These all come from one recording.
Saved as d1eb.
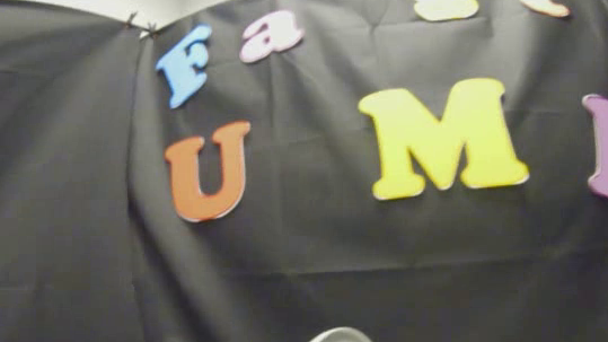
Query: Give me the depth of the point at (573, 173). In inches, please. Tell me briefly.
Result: About 30.2 in.
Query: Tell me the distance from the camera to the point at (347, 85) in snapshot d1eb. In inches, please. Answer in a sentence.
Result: The camera is 40.6 in from the point at (347, 85) in snapshot d1eb.
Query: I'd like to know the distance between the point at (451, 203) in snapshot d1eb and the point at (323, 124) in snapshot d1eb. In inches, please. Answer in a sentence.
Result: I'd say 17.1 in.
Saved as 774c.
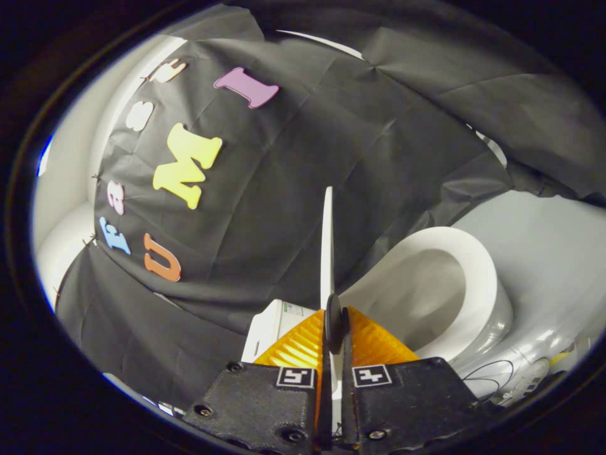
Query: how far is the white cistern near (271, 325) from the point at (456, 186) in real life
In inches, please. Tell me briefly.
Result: Around 41.0 in, point to point.
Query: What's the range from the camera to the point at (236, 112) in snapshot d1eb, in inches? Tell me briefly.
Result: 45.9 in from the camera.
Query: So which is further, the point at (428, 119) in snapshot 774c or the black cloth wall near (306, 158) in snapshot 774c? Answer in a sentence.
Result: It would be the black cloth wall near (306, 158) in snapshot 774c.
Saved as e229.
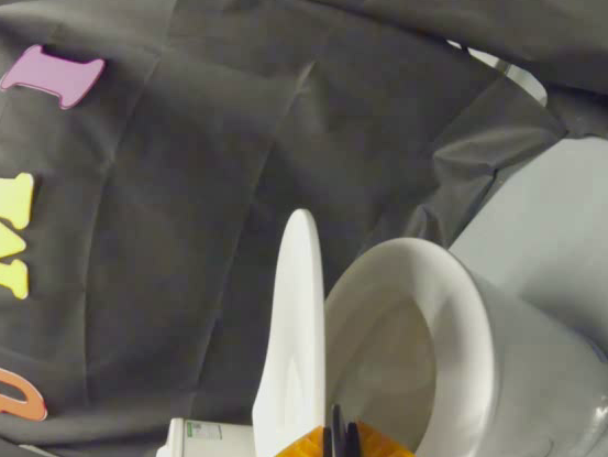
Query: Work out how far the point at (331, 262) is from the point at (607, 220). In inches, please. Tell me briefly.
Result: About 31.2 in apart.
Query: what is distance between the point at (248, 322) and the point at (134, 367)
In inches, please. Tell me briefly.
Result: About 17.2 in, straight-line.
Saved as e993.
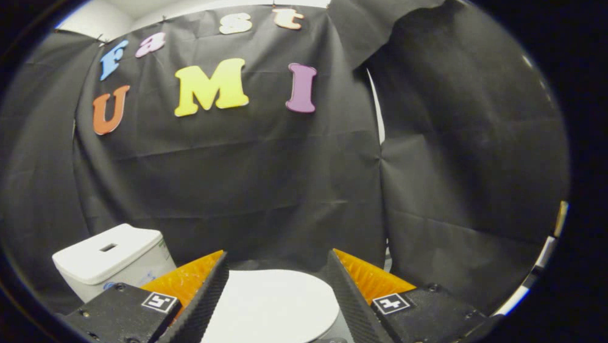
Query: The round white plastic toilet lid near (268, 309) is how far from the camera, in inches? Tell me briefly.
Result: 15.0 in, roughly.
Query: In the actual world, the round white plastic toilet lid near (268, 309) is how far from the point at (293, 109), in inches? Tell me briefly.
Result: Close to 37.3 in.
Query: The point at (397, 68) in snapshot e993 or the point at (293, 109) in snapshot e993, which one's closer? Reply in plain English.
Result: The point at (397, 68) in snapshot e993, by the look of it.
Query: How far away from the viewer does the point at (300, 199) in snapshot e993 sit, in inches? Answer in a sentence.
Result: I'd say 42.5 in.
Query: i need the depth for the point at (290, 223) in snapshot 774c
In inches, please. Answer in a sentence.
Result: The camera is 40.2 in from the point at (290, 223) in snapshot 774c.
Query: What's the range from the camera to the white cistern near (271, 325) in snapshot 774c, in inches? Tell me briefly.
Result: Depth: 19.0 in.
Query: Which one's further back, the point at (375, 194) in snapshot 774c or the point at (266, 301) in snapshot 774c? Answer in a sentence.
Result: The point at (266, 301) in snapshot 774c is deeper.
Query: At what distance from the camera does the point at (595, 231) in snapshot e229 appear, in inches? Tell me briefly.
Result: 20.0 in from the camera.
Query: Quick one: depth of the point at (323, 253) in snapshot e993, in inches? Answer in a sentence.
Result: I'd estimate 43.1 in.
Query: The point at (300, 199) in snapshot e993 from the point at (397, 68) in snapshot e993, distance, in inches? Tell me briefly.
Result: Straight line: 35.1 in.
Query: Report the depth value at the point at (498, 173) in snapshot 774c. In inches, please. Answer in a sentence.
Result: I'd estimate 21.8 in.
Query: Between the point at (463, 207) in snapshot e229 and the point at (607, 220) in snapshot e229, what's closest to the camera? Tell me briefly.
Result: The point at (607, 220) in snapshot e229, I think.
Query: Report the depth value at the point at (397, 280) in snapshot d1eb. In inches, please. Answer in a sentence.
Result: The depth is 35.1 in.
